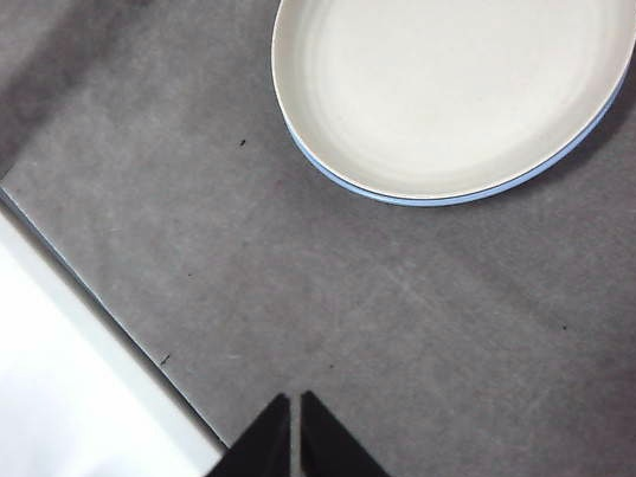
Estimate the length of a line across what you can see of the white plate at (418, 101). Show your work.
Physical size ≈ 18.2 cm
Opposite edges: (280, 102), (610, 102)
Size in pixels = 610 - 280 = 330 px
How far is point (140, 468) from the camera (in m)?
0.340
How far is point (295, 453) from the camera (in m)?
0.314
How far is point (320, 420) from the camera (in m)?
0.106
